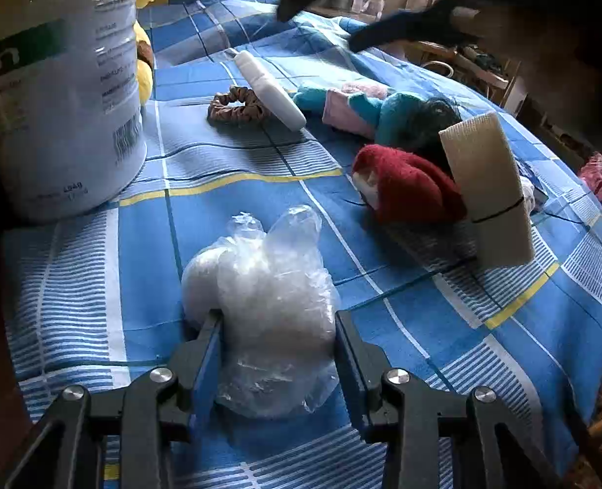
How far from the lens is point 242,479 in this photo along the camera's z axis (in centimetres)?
8.7

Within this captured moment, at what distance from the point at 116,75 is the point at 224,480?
0.204 metres

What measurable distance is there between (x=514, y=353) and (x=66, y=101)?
0.278 meters

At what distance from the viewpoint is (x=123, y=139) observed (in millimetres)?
160

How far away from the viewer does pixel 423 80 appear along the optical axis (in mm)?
486

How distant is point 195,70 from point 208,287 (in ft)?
1.133

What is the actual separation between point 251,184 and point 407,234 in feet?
0.364

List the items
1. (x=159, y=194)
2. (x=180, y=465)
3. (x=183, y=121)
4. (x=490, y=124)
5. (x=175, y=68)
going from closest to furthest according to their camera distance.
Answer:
(x=180, y=465) < (x=490, y=124) < (x=159, y=194) < (x=183, y=121) < (x=175, y=68)

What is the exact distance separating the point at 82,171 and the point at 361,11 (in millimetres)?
1454

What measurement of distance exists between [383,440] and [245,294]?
68mm

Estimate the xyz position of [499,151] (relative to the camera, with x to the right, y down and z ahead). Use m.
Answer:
(0.127, -0.057, 0.154)

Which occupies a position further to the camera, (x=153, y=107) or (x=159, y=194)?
(x=153, y=107)

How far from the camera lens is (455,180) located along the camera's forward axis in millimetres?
181

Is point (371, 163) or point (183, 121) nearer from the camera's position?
point (371, 163)

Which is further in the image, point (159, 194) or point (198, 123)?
point (198, 123)

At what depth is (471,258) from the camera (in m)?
0.191

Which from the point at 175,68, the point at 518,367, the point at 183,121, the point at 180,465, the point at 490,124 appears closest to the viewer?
the point at 180,465

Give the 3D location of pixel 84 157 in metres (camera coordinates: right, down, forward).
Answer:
(-0.125, -0.051, 0.137)

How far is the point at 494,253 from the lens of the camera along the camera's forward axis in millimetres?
179

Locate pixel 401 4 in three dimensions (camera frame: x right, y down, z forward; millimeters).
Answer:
(557, -1240, 1141)

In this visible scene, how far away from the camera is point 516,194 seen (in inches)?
6.28

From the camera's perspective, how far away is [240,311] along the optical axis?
106mm

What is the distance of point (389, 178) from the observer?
17.1 centimetres
